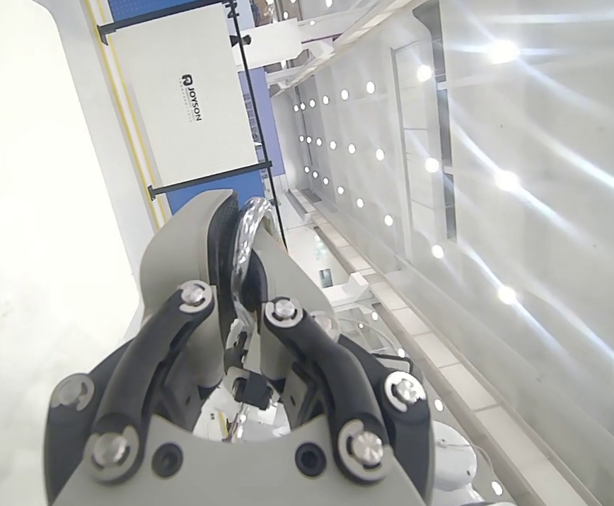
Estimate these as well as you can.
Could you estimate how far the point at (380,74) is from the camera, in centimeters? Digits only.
918.5
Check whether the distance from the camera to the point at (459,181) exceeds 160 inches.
yes
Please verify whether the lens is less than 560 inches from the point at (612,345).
yes
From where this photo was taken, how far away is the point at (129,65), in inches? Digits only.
107.0
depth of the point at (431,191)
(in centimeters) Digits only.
909.0
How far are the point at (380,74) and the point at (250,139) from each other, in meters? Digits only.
7.460
